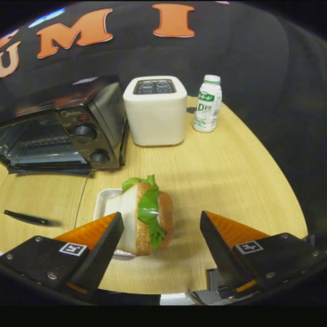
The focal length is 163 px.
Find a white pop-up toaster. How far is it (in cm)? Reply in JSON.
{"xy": [156, 111], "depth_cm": 29.5}
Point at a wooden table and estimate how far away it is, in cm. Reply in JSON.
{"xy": [232, 173], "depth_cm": 31.9}
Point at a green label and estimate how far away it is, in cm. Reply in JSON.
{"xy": [207, 97], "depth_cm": 33.5}
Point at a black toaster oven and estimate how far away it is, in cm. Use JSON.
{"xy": [63, 123], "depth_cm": 21.2}
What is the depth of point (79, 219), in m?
0.254
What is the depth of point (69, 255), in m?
0.063
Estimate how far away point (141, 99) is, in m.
0.277
